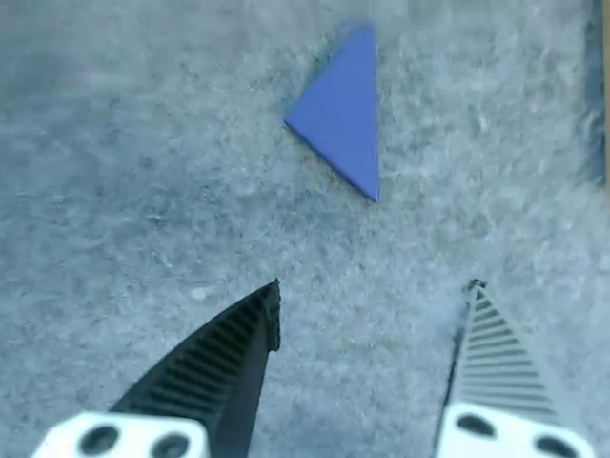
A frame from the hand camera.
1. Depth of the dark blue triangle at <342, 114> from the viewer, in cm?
In camera coordinates, the dark blue triangle at <342, 114> has a depth of 15.9 cm.
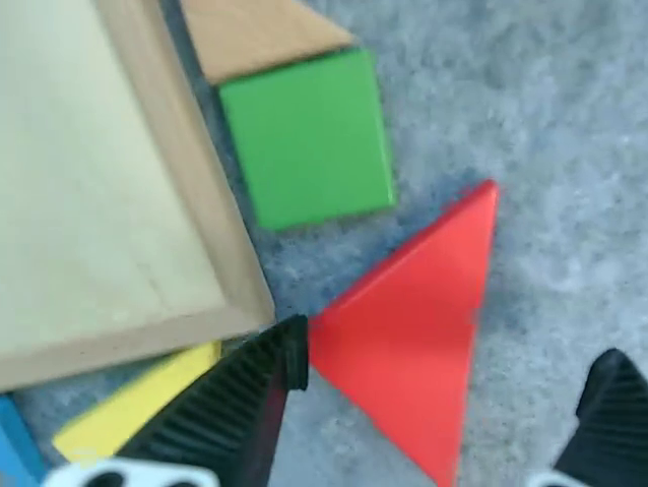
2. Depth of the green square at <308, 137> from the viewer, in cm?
In camera coordinates, the green square at <308, 137> has a depth of 10.6 cm.
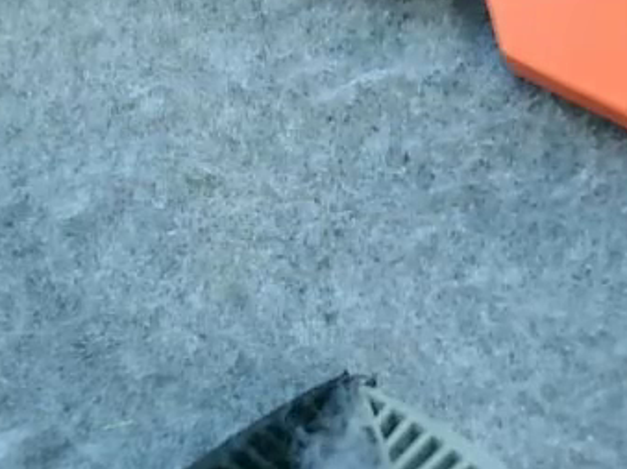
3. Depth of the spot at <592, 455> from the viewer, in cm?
In camera coordinates, the spot at <592, 455> has a depth of 12.5 cm.
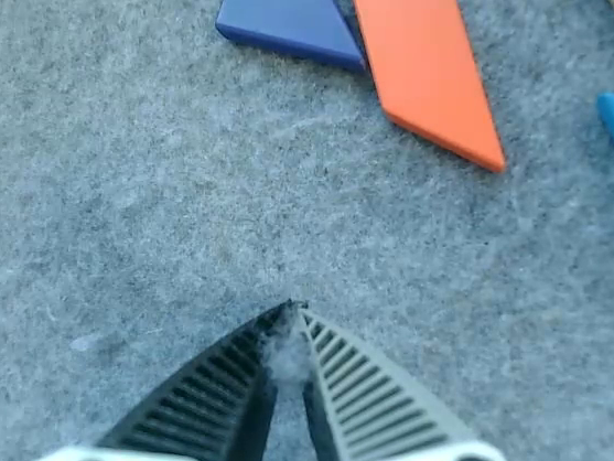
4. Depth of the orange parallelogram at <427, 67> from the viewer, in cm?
In camera coordinates, the orange parallelogram at <427, 67> has a depth of 12.8 cm.
